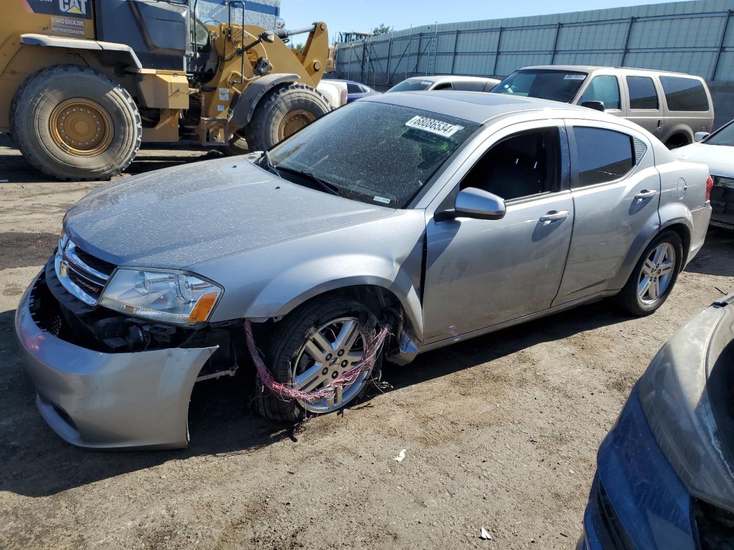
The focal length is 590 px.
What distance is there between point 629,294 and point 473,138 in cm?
210

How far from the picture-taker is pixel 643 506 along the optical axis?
1.58 metres

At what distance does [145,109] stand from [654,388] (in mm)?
8608

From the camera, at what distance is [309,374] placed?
3.01 metres

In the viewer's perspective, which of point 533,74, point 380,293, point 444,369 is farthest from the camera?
point 533,74

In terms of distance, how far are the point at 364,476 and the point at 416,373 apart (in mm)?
1073

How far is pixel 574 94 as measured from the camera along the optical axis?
8.31 metres

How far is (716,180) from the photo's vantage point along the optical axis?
695cm

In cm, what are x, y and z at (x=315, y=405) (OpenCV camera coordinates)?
(-27, 69, 312)

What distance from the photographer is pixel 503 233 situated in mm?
3451

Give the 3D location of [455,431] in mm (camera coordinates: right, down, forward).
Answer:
(474, 844, 3188)

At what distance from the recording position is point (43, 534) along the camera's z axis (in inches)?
90.3

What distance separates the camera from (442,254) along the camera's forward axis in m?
3.22

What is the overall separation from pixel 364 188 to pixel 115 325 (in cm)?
152

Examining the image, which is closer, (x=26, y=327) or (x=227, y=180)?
(x=26, y=327)

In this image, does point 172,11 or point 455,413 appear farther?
point 172,11

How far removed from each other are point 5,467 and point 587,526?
2.41m

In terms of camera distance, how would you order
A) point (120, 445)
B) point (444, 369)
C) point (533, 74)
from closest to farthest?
1. point (120, 445)
2. point (444, 369)
3. point (533, 74)

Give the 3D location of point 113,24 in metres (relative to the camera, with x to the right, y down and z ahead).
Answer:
(-3.38, -3.35, 7.91)

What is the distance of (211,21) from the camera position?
390 inches

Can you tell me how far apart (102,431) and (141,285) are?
2.14ft

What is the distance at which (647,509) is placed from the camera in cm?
157

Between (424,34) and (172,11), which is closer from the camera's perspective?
(172,11)
